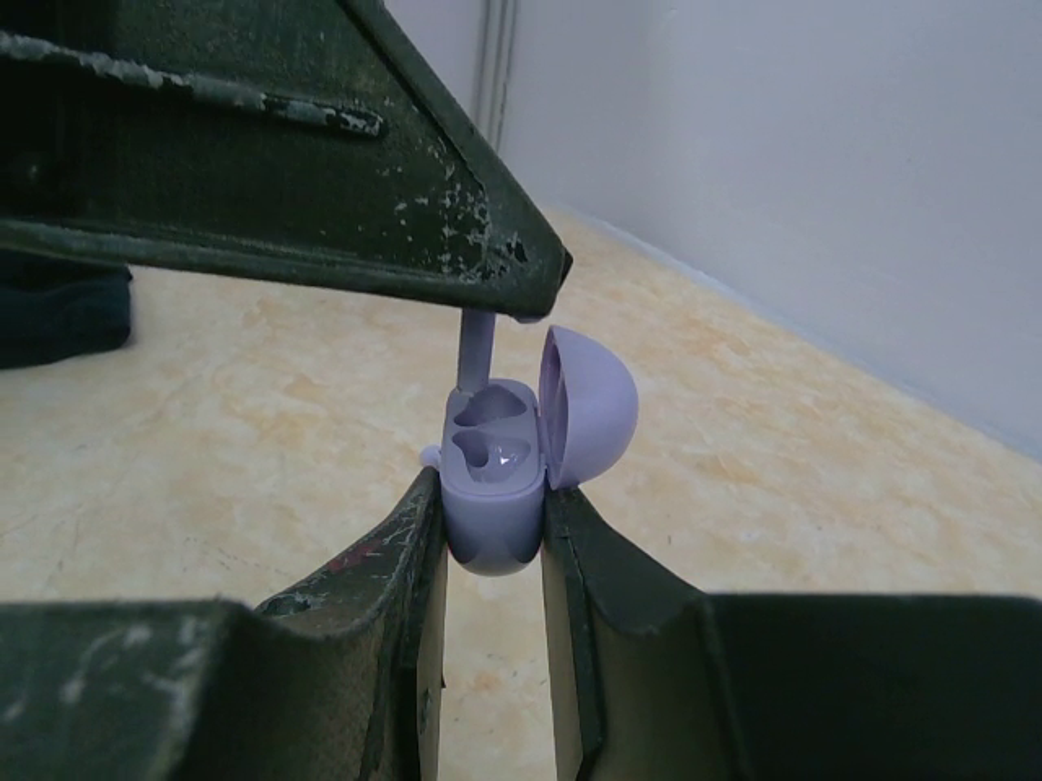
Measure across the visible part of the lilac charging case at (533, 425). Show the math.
Physical span ≈ 4.8 cm
Opposite edges: (446, 527), (603, 346)
Apparent span = √((603 - 446)² + (527 - 346)²) = 240 px
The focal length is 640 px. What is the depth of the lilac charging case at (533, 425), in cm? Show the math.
Distance from the camera = focal length · physical span / apparent span = 640 · 4.8 / 240 = 12.8 cm
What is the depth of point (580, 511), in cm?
11.5
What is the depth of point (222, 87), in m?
0.09
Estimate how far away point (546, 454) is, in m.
0.13
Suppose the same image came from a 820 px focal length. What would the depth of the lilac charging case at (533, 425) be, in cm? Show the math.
Distance from the camera = focal length · physical span / apparent span = 820 · 4.8 / 240 = 16.4 cm
